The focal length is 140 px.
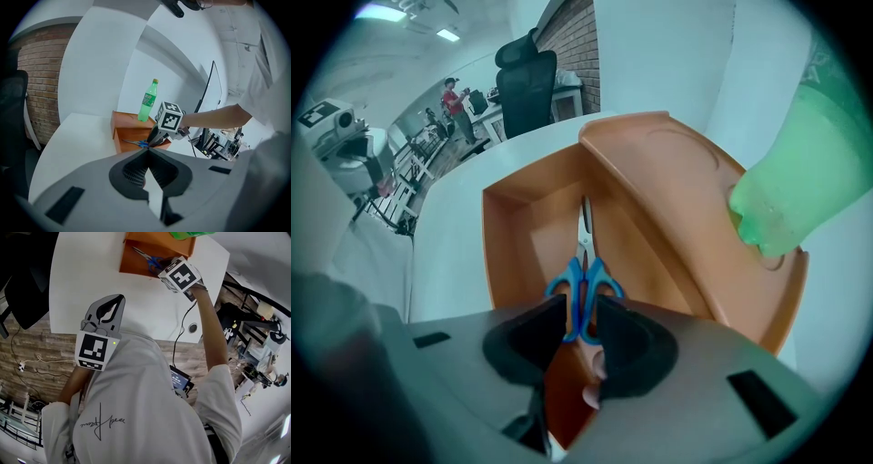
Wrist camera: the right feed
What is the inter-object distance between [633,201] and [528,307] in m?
0.104

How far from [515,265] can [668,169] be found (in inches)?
6.58

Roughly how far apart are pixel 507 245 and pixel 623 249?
0.118 m

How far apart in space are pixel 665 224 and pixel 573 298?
0.093 metres

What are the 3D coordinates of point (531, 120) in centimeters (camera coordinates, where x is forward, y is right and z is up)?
(58.7, -27.1, 58.8)

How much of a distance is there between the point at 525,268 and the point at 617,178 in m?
0.124

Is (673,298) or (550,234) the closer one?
(673,298)

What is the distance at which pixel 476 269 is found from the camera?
0.145 meters

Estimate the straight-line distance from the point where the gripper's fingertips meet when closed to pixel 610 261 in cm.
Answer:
4.8

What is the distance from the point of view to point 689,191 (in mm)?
87

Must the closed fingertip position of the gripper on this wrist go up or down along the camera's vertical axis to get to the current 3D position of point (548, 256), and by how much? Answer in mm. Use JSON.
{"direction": "up", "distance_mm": 25}

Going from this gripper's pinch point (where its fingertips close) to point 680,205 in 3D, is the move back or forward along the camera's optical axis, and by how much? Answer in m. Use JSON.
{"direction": "back", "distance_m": 0.024}

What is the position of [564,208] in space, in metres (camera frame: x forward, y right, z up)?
(0.165, -0.021, 0.026)

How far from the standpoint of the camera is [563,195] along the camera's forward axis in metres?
0.172

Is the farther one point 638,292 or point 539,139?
point 539,139

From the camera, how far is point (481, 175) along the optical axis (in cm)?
24.2

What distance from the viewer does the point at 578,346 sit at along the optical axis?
0.101 meters

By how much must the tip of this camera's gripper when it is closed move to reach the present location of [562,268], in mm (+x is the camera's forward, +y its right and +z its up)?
(27, -13, 16)

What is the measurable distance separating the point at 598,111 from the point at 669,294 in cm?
105.8

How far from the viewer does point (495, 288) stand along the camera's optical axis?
0.083 m

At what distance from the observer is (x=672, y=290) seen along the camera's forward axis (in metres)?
0.108

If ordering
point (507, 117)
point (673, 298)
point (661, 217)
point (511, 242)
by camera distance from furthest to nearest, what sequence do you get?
point (507, 117) > point (511, 242) > point (673, 298) > point (661, 217)

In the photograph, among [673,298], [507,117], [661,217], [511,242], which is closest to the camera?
[661,217]

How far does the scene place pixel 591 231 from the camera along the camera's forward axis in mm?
143

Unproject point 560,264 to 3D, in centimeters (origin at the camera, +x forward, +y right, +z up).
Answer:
(13.5, -2.2, -3.4)

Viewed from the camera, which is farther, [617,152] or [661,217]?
[617,152]

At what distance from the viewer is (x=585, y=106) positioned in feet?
2.776
